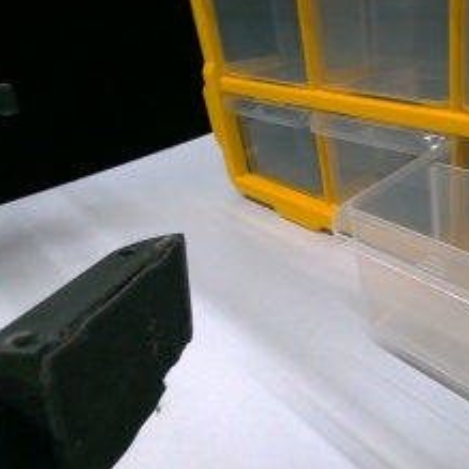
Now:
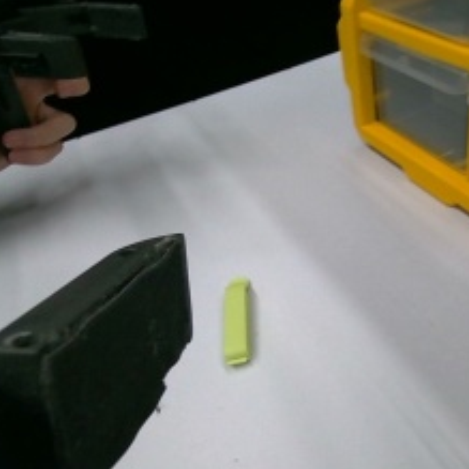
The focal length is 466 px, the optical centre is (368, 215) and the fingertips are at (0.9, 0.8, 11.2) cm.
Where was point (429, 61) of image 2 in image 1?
[277, 105]
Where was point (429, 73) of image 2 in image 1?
[279, 115]
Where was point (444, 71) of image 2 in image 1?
[290, 111]
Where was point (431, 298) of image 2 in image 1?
[299, 301]
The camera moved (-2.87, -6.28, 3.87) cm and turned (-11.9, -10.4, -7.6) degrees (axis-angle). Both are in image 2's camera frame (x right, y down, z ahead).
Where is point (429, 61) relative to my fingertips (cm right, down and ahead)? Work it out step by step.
In image 1: (277, 105)
Lens distortion: small
Corrected for the turn = (277, 105) rotated by (11.9, 10.4, 7.6) degrees = (382, -8)
Parallax in y = -8 - 61 = -69 px
Pixels from centre = -8 - 215 = -223 px
Depth = (focal length × move down - pixels from centre × move ahead) / parallax = (466 × (-6.28) - (-223) × 3.87) / (-69) = (-2926.48 - (-863.01)) / (-69) = -2063.47 / (-69) = 29.9 cm
Right of the camera = (x - centre x) × depth / focal length = (429 - 368) × 29.9 / 466 = 3.9 cm
Down from the camera = (y - centre y) × depth / focal length = (61 - 215) × 29.9 / 466 = -9.9 cm
From the fingertips = (right, down, depth) - fingertips = (3.9, -9.9, 29.9) - (0.9, 0.8, 11.2) = (3.0, -10.7, 18.7) cm
Between the fingers? no
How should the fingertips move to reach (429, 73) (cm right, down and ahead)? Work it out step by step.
In image 1: (279, 115)
Lens distortion: small
Corrected for the turn = (279, 115) rotated by (11.9, 10.4, 7.6) degrees = (383, 4)
Parallax in y = 4 - 73 = -69 px
Pixels from centre = 4 - 215 = -211 px
Depth = (focal length × move down - pixels from centre × move ahead) / parallax = (466 × (-6.28) - (-211) × 3.87) / (-69) = (-2926.48 - (-816.57)) / (-69) = -2109.91 / (-69) = 30.6 cm
Right of the camera = (x - centre x) × depth / focal length = (429 - 368) × 30.6 / 466 = 4.0 cm
Down from the camera = (y - centre y) × depth / focal length = (73 - 215) × 30.6 / 466 = -9.3 cm
From the fingertips = (right, down, depth) - fingertips = (4.0, -9.3, 30.6) - (0.9, 0.8, 11.2) = (3.1, -10.1, 19.4) cm
Between the fingers? no
